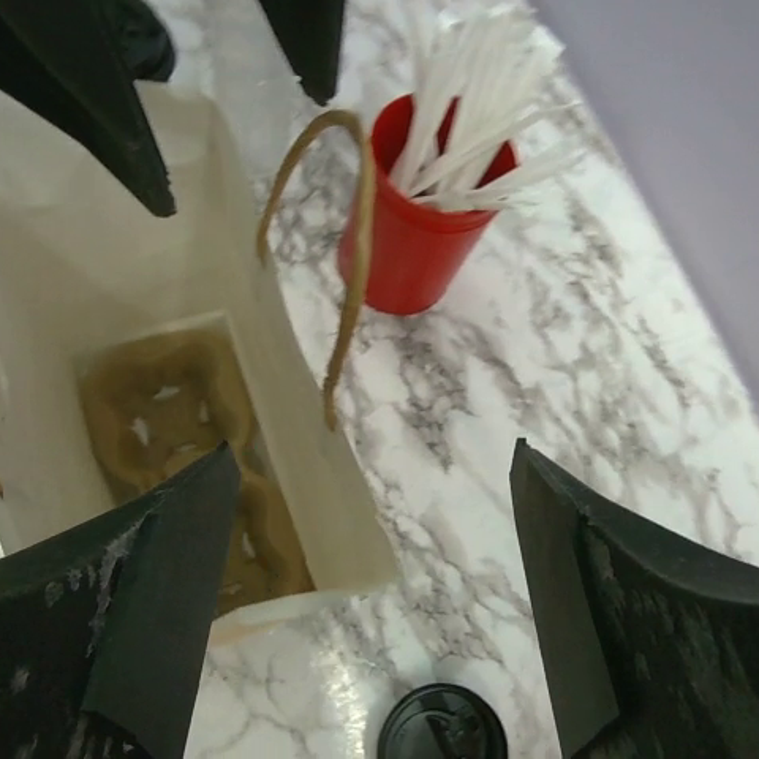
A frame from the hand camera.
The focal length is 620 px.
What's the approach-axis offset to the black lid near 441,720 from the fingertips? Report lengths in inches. 0.7 inches
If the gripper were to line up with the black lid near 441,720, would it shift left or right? Right
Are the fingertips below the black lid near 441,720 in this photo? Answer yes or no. No
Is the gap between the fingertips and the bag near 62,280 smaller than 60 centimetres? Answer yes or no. Yes
